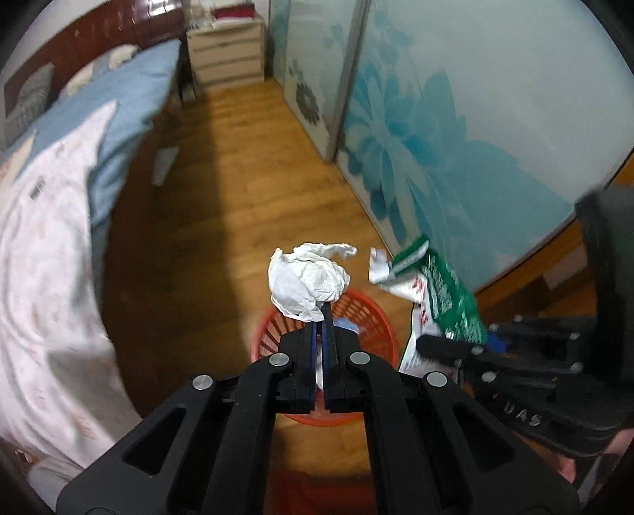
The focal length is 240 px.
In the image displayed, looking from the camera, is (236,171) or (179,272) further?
(236,171)

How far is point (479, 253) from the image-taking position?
0.462 metres

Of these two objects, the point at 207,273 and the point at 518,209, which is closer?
the point at 518,209

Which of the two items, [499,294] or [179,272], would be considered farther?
[179,272]

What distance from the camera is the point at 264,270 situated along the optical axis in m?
0.748

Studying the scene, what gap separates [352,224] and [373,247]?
0.375ft

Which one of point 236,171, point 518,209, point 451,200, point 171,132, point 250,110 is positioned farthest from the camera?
point 250,110

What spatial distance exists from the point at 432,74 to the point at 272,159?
75.6cm

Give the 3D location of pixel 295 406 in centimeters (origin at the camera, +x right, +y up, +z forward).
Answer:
(-0.7, -4.8, 6.6)

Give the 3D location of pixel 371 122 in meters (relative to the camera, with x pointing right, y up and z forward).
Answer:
(0.172, 0.418, 0.678)

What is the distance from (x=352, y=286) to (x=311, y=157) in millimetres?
615

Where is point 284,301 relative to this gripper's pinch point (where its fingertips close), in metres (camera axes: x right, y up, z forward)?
(-0.016, 0.011, -0.009)

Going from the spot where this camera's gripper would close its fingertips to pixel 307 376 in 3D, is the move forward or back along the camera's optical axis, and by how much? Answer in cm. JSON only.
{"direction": "back", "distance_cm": 5.5}

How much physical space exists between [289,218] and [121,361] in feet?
2.309

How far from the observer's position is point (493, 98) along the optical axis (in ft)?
0.948

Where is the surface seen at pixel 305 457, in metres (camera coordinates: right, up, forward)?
(-0.031, -0.550, 0.489)

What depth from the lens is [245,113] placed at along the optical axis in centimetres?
118.5

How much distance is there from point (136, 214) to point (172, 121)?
38.50 inches

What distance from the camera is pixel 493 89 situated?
0.279m

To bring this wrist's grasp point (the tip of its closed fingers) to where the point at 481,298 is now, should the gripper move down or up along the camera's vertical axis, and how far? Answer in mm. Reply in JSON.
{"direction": "down", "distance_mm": 70}

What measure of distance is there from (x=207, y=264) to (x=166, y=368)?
1.180 feet

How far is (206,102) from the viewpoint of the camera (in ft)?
4.090

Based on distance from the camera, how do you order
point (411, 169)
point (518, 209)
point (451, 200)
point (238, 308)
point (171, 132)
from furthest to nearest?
point (171, 132) → point (238, 308) → point (411, 169) → point (451, 200) → point (518, 209)

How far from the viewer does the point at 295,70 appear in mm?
1002

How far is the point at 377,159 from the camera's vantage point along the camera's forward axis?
0.724 metres

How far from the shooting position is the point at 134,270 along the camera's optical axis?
345 mm

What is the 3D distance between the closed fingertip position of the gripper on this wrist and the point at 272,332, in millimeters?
371
